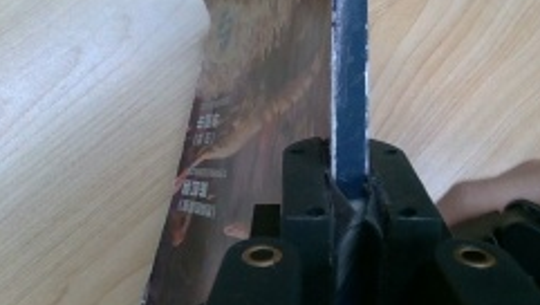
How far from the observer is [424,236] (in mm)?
76

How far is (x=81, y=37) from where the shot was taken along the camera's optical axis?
27.3cm

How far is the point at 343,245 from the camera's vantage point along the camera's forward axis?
8.4cm

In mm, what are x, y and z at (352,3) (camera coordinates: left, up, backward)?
(-15, 27, -88)

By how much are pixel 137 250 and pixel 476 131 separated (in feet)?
0.767

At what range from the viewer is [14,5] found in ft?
0.874

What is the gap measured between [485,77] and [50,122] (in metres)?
0.284

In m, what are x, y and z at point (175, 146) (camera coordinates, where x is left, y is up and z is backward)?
(0.053, 0.003, -0.276)

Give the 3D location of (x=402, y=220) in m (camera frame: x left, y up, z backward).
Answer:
(-0.021, -0.011, -0.075)

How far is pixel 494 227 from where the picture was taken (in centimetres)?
16.6

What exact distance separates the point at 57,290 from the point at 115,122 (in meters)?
0.091

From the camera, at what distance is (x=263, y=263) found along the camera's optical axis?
7.2cm

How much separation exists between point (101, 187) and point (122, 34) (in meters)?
0.087

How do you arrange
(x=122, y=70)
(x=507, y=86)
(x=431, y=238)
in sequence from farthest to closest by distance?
(x=507, y=86), (x=122, y=70), (x=431, y=238)

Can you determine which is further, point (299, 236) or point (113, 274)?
point (113, 274)

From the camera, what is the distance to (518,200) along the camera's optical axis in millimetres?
170

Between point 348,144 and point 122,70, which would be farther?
point 122,70

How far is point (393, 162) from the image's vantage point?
96mm

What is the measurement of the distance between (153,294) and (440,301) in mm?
209

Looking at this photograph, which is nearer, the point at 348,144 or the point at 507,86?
the point at 348,144

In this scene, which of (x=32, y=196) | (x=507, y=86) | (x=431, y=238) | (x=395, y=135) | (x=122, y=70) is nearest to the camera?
(x=431, y=238)

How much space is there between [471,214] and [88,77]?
0.207 metres

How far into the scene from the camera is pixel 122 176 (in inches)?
10.46
